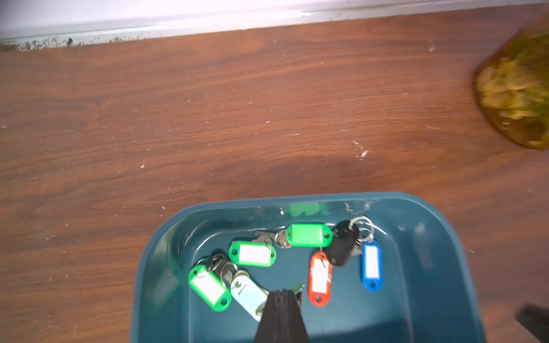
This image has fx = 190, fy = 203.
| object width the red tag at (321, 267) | 0.9 inches |
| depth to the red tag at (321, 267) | 7.8 inches |
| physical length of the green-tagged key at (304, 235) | 1.9 inches |
